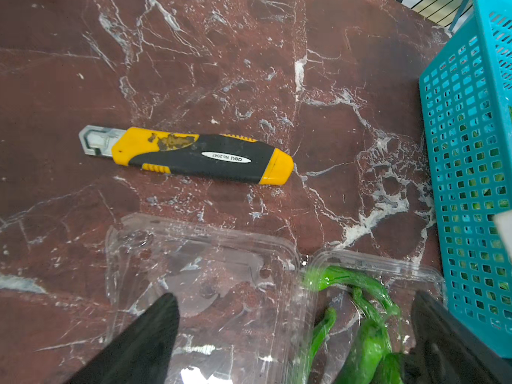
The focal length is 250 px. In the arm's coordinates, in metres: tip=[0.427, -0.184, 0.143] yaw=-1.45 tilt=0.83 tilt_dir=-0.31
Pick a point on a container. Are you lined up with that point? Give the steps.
Container: pixel (231, 273)
Where the gripper would land if it went straight down: (230, 265)
Error right in the image ≈ 0.000 m
Error up in the image ≈ -0.005 m
Image right, in the arm's axes = (cos(yaw), sin(yaw)) = (cos(-1.45), sin(-1.45)) = (0.121, -0.993)
Image up, in the arm's axes = (-sin(yaw), cos(yaw)) = (0.993, 0.121)
Move = error right · image right + error up · image up = 0.000 · (0.121, -0.993) + (-0.005) · (0.993, 0.121) = (-0.005, -0.001) m
Target = tip + move = (0.427, -0.184) + (-0.005, -0.001) = (0.422, -0.185) m
Distance to move = √((-0.005)² + (-0.001)²) = 0.005 m
Lined up (within 0.02 m)? 0.005 < 0.02, so yes
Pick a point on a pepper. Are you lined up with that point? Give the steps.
Pepper: pixel (335, 275)
Where the gripper would land if it went straight down: (230, 265)
Error right in the image ≈ 0.097 m
Error up in the image ≈ -0.012 m
Image right, in the arm's axes = (cos(yaw), sin(yaw)) = (cos(-1.45), sin(-1.45)) = (0.121, -0.993)
Image up, in the arm's axes = (-sin(yaw), cos(yaw)) = (0.993, 0.121)
Move = error right · image right + error up · image up = 0.097 · (0.121, -0.993) + (-0.012) · (0.993, 0.121) = (0.000, -0.098) m
Target = tip + move = (0.427, -0.184) + (0.000, -0.098) = (0.427, -0.282) m
Distance to move = √(0.000² + (-0.098)²) = 0.098 m
Lined up (within 0.02 m)? 0.098 ≥ 0.02, so no
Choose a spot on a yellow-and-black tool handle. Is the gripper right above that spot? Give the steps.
Yellow-and-black tool handle: pixel (231, 157)
Where the gripper would land if it went straight down: (230, 265)
Error right in the image ≈ -0.010 m
Error up in the image ≈ 0.079 m
Image right, in the arm's axes = (cos(yaw), sin(yaw)) = (cos(-1.45), sin(-1.45)) = (0.121, -0.993)
Image up, in the arm's axes = (-sin(yaw), cos(yaw)) = (0.993, 0.121)
Move = error right · image right + error up · image up = -0.010 · (0.121, -0.993) + 0.079 · (0.993, 0.121) = (0.077, 0.019) m
Target = tip + move = (0.427, -0.184) + (0.077, 0.019) = (0.504, -0.165) m
Distance to move = √(0.077² + 0.019²) = 0.079 m
Lined up (within 0.02 m)? 0.079 ≥ 0.02, so no
